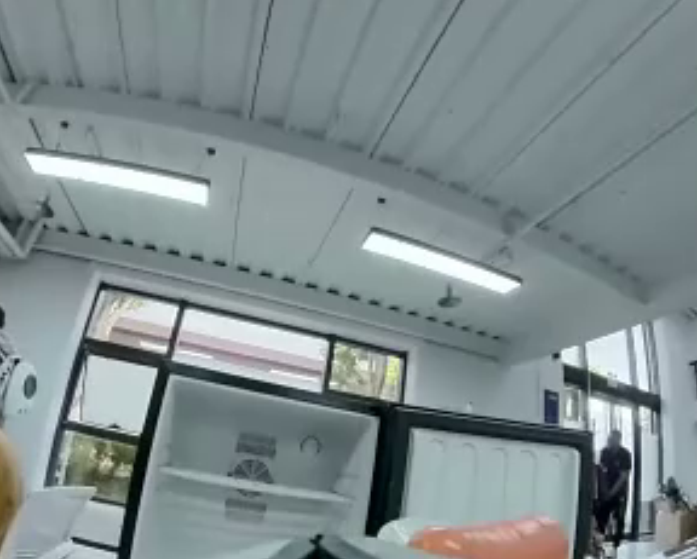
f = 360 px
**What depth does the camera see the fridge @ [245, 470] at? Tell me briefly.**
Estimated at 0.69 m.

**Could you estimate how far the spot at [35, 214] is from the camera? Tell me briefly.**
Maybe 2.93 m.

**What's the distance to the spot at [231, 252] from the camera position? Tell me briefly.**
Approximately 3.46 m.

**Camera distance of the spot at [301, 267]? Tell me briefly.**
I'd say 3.57 m.

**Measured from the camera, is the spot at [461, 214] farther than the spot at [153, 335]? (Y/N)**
N.

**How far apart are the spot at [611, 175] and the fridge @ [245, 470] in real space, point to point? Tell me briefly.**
Best guess: 2.56 m.

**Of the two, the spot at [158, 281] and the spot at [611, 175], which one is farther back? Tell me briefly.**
Farther: the spot at [158, 281]

